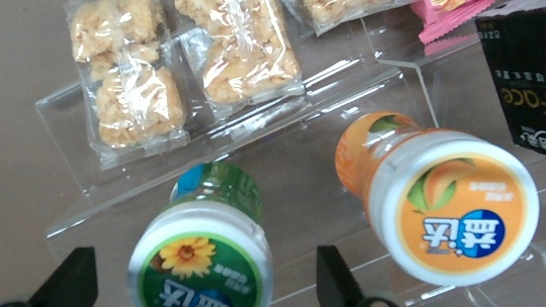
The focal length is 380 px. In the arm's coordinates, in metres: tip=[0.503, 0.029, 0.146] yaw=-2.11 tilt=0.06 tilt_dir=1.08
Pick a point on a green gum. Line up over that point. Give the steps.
Green gum: pixel (201, 272)
Where the gripper would land: (209, 250)
Offset right in the picture ~ -0.001 m
Offset up in the picture ~ -0.001 m
Picture right, in the arm's axes = (cos(yaw), sin(yaw)) = (cos(-2.11), sin(-2.11)) = (-0.513, -0.858)
Picture up, in the arm's axes = (-sin(yaw), cos(yaw)) = (0.858, -0.513)
Move = offset right * picture right + offset up * picture up = -0.001 * (-0.513, -0.858) + (-0.001) * (0.858, -0.513) = (0.000, 0.001) m
New position = tip + move = (0.503, 0.029) + (0.000, 0.001) = (0.503, 0.030) m
Length of the move = sqrt(0.000**2 + 0.001**2) = 0.001 m
Lined up to begin with (within 0.02 m)? 0.001 < 0.02, so yes
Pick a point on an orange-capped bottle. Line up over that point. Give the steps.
Orange-capped bottle: pixel (437, 193)
Where the gripper would land: (209, 250)
Offset right in the picture ~ 0.082 m
Offset up in the picture ~ 0.029 m
Picture right, in the arm's axes = (cos(yaw), sin(yaw)) = (cos(-2.11), sin(-2.11)) = (-0.513, -0.858)
Picture up, in the arm's axes = (-sin(yaw), cos(yaw)) = (0.858, -0.513)
Move = offset right * picture right + offset up * picture up = 0.082 * (-0.513, -0.858) + 0.029 * (0.858, -0.513) = (-0.017, -0.085) m
New position = tip + move = (0.503, 0.029) + (-0.017, -0.085) = (0.486, -0.056) m
Length of the move = sqrt((-0.017)**2 + (-0.085)**2) = 0.087 m
Lined up to begin with (within 0.02 m)? 0.087 >= 0.02, so no
